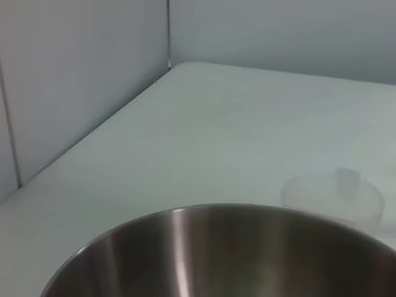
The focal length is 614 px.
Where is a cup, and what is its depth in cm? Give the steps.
Pixel: (334, 196)
Endpoints: (291, 179), (383, 209)
Apparent size = √((383 − 291)² + (209 − 179)²) = 97 px
Physical size ≈ 8.9 cm
Depth = focal length × physical size ÷ apparent size = 614 × 8.9 ÷ 97 = 56.3 cm
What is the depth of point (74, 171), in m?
0.645
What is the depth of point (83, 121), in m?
0.708
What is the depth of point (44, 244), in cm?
53.7
